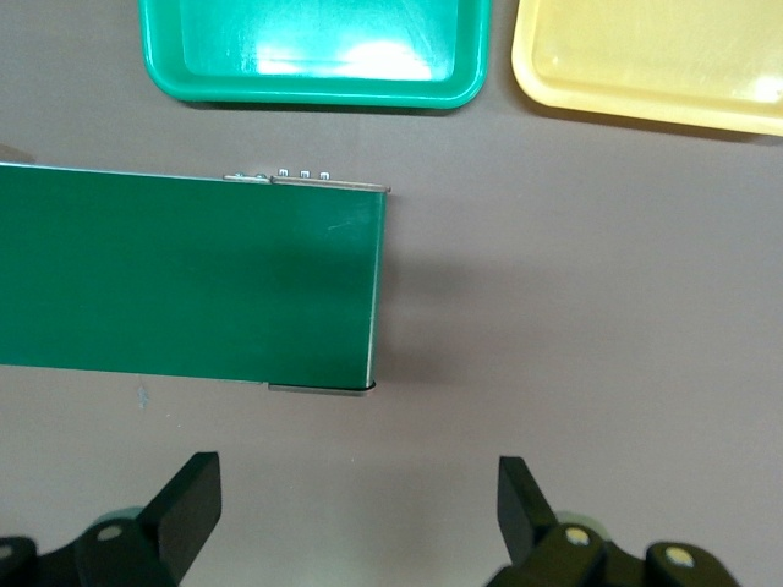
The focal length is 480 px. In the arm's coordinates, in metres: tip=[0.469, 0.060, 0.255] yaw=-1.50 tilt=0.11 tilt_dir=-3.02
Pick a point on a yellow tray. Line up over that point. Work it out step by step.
Yellow tray: pixel (649, 60)
Spot straight below the gripper: (375, 316)
Error right in the picture ≈ 0.217 m
Error up in the picture ≈ 0.190 m
Picture right, in the arm's axes = (cos(yaw), sin(yaw)) = (cos(-1.50), sin(-1.50)) = (0.071, -0.997)
Picture up, in the arm's axes = (-sin(yaw), cos(yaw)) = (0.997, 0.071)
Move = error right × picture right + error up × picture up = 0.217 × (0.071, -0.997) + 0.190 × (0.997, 0.071) = (0.205, -0.203) m
Goal = tip + move = (0.469, 0.060) + (0.205, -0.203) = (0.674, -0.143) m
Length of the move = √(0.205² + (-0.203)²) = 0.289 m
Lined up before moving (within 0.02 m)? 0.289 ≥ 0.02, so no
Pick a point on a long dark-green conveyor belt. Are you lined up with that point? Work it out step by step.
Long dark-green conveyor belt: pixel (182, 281)
Spot straight below the gripper: (375, 316)
Error right in the picture ≈ -0.138 m
Error up in the picture ≈ 0.029 m
Picture right, in the arm's axes = (cos(yaw), sin(yaw)) = (cos(-1.50), sin(-1.50)) = (0.071, -0.997)
Picture up, in the arm's axes = (-sin(yaw), cos(yaw)) = (0.997, 0.071)
Move = error right × picture right + error up × picture up = -0.138 × (0.071, -0.997) + 0.029 × (0.997, 0.071) = (0.019, 0.140) m
Goal = tip + move = (0.469, 0.060) + (0.019, 0.140) = (0.488, 0.200) m
Length of the move = √(0.019² + 0.140²) = 0.141 m
Lined up (within 0.02 m)? 0.141 ≥ 0.02, so no
